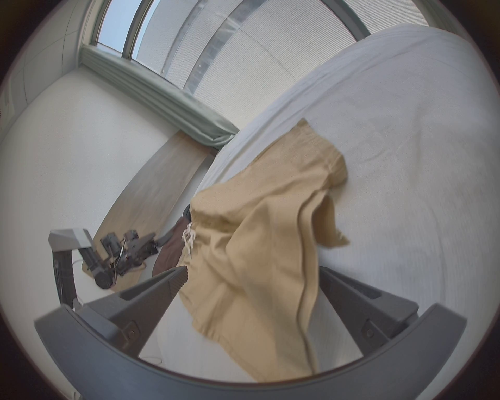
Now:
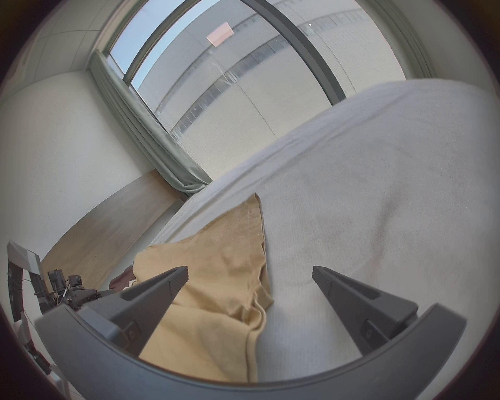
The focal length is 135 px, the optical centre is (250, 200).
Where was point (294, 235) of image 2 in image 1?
[354, 135]
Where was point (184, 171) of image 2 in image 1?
[210, 125]
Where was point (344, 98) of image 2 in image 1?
[368, 34]
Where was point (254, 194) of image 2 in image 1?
[302, 119]
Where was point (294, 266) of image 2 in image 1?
[361, 152]
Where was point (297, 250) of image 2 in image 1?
[360, 142]
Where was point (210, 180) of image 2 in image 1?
[237, 130]
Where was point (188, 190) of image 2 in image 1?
[217, 143]
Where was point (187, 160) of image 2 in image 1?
[211, 113]
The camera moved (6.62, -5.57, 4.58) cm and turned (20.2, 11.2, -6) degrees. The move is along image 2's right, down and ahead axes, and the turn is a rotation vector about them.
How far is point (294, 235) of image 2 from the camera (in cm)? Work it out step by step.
Match in image 1: (354, 135)
Lens distortion: too large to triangulate
Estimated depth ~ 14.6 cm
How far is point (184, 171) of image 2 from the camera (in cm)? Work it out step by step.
Match in image 1: (210, 125)
Lens distortion: too large to triangulate
Estimated depth ~ 117.3 cm
